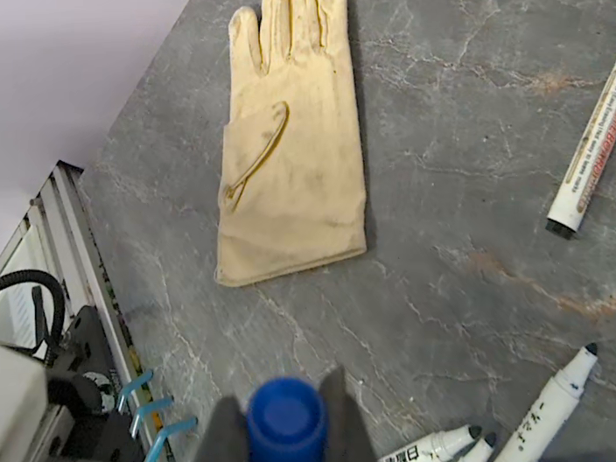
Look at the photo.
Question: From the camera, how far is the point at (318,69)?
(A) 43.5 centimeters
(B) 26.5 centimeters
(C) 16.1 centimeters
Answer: (A) 43.5 centimeters

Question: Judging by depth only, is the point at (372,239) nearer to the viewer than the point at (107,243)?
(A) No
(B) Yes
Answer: (B) Yes

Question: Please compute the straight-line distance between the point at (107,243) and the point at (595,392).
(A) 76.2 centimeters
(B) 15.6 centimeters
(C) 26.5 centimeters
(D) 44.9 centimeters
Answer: (D) 44.9 centimeters

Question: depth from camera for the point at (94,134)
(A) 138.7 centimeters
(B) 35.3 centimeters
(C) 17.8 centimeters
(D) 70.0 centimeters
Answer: (D) 70.0 centimeters

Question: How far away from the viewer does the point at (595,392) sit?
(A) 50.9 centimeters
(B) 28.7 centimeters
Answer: (B) 28.7 centimeters

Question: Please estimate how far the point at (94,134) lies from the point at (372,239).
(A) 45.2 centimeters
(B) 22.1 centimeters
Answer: (A) 45.2 centimeters

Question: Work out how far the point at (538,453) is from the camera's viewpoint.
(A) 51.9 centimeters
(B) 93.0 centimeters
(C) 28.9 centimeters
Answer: (C) 28.9 centimeters

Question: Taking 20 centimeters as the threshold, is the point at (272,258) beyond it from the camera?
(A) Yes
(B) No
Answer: (A) Yes

